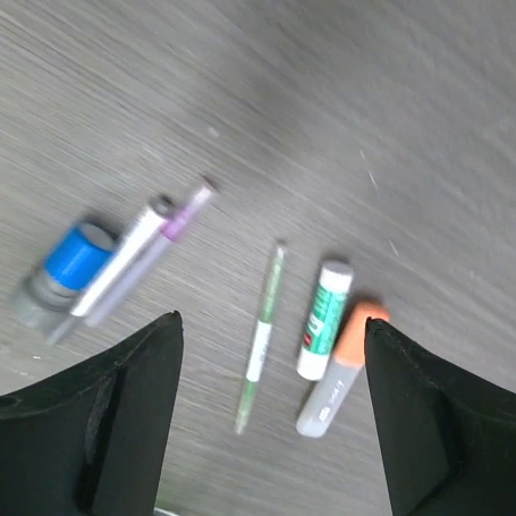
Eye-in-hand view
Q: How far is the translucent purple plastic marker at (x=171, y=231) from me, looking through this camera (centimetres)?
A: approx. 25.6 centimetres
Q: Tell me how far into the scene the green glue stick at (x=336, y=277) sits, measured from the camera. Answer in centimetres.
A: approx. 26.9 centimetres
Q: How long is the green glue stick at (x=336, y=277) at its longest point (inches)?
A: approx. 3.3 inches
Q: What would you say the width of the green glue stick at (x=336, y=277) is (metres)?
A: approx. 0.019 metres
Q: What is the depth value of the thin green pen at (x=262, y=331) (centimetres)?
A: approx. 29.1 centimetres
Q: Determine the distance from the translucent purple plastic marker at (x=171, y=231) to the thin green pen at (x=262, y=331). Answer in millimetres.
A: approx. 88 millimetres
